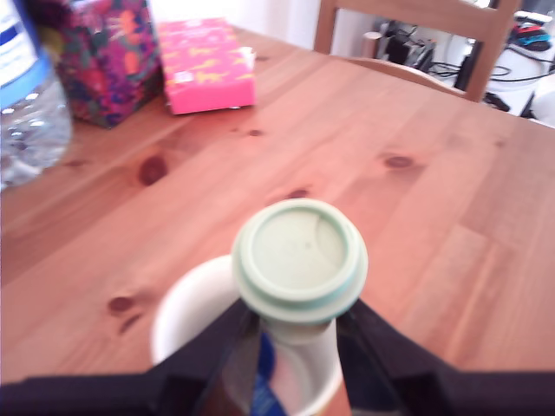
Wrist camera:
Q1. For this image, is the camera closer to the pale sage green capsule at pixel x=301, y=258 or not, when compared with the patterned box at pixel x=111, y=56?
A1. yes

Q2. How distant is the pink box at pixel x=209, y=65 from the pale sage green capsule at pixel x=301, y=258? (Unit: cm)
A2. 37.2 centimetres

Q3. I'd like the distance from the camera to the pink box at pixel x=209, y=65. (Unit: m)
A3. 0.421 metres

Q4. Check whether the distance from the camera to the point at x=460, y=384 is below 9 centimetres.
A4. yes

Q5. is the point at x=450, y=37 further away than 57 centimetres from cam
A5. yes

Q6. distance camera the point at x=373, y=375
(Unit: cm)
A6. 8.2 centimetres

